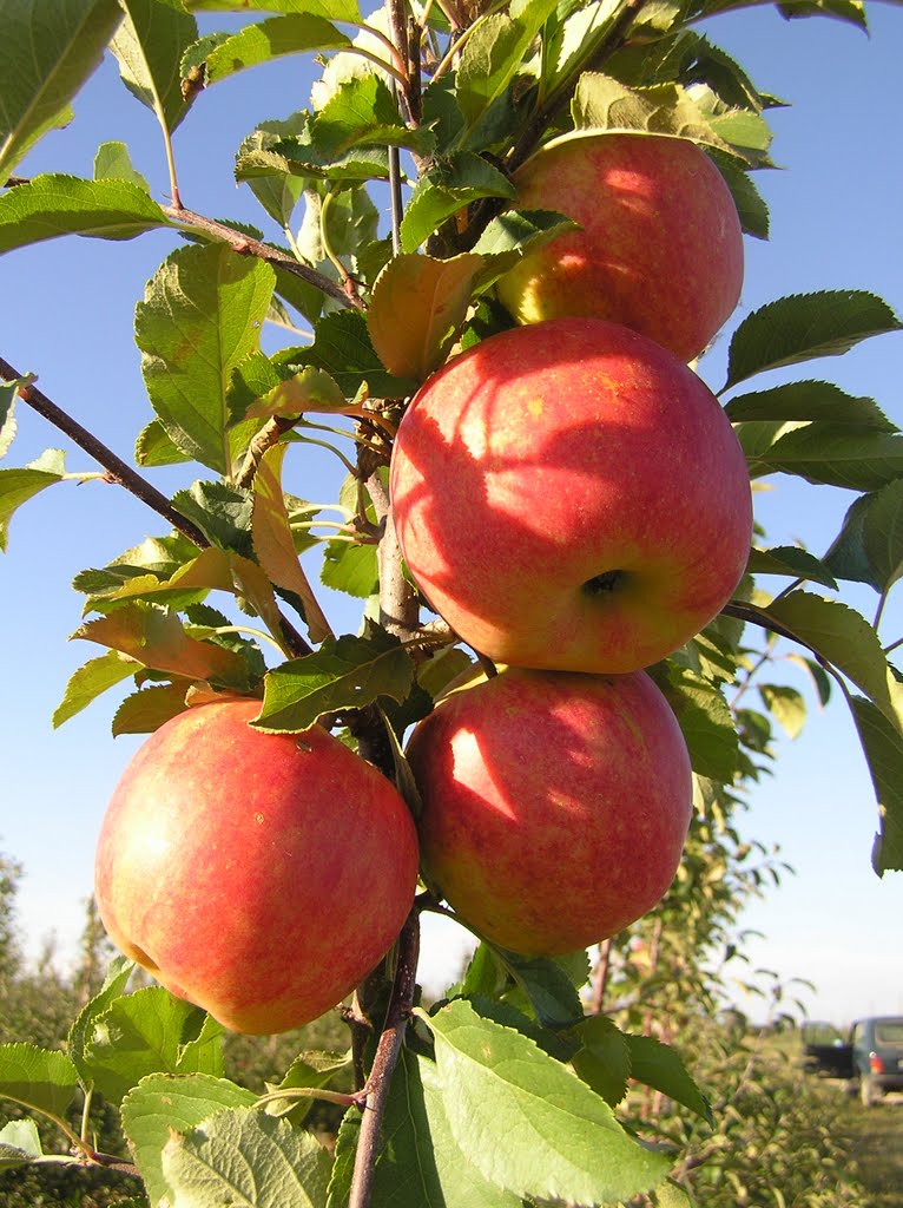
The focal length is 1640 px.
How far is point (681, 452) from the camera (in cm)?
36.3
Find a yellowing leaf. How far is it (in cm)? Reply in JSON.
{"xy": [420, 310], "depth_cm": 37.8}
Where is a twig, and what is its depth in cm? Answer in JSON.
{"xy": [259, 251], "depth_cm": 40.3}
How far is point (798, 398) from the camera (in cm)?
43.0
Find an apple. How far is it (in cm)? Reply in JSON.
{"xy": [571, 499], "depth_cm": 35.8}
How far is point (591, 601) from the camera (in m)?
0.381
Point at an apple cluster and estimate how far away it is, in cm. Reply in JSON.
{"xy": [531, 583], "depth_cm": 36.5}
